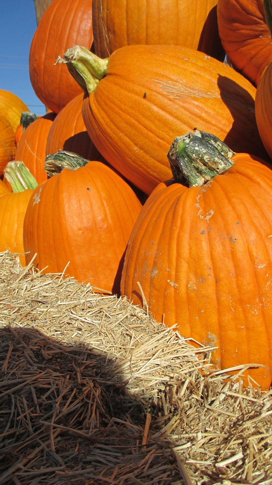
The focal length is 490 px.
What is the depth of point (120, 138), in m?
0.888
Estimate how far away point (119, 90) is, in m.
0.880
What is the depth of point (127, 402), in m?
0.601
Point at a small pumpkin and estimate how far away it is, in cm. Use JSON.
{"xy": [160, 106], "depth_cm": 85.0}
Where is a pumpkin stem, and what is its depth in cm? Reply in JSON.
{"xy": [198, 157], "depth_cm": 72.8}
